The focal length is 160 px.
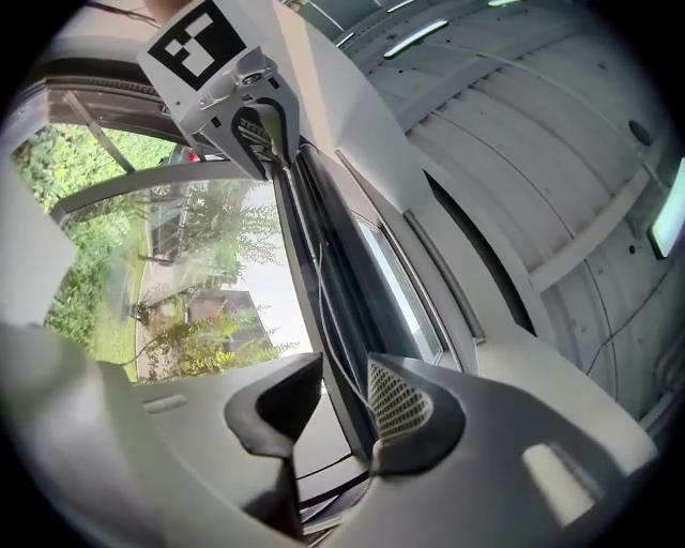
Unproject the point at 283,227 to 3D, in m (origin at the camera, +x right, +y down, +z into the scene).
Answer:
(-0.123, -0.097, 0.325)

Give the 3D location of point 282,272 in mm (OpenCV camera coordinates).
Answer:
(-108, -2, 286)

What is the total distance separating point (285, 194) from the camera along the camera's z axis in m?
0.34

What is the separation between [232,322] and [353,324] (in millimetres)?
182

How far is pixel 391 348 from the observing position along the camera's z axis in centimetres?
18.4

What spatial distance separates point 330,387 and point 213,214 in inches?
15.56

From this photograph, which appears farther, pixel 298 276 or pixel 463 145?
pixel 463 145

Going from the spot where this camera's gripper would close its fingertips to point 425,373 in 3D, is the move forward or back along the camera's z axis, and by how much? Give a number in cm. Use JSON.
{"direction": "back", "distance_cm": 3.8}

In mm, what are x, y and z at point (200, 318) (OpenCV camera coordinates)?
(-214, 68, 197)

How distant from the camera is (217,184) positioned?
32.5cm

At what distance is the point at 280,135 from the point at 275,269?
210 millimetres

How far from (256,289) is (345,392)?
206 millimetres

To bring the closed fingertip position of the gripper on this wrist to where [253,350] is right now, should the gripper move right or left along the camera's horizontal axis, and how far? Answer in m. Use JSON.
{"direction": "left", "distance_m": 0.122}

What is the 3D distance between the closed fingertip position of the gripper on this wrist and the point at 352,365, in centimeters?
9.0

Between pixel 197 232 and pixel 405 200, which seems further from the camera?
pixel 405 200

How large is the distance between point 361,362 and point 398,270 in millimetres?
736

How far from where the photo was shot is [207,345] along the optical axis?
186 millimetres

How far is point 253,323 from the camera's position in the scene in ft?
0.74

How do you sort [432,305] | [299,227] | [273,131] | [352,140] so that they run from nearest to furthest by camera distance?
[273,131] < [432,305] < [299,227] < [352,140]

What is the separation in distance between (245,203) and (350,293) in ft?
1.06

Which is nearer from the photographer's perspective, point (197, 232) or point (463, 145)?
point (197, 232)

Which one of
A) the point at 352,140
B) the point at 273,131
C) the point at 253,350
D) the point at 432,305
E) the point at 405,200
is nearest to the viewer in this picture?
the point at 273,131

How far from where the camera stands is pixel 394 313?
0.20m

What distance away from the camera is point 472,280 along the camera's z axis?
2.166ft

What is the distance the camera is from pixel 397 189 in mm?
691

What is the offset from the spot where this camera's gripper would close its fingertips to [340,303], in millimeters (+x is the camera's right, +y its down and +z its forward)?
(6, -16, 94)

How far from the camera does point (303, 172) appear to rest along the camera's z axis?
0.33m
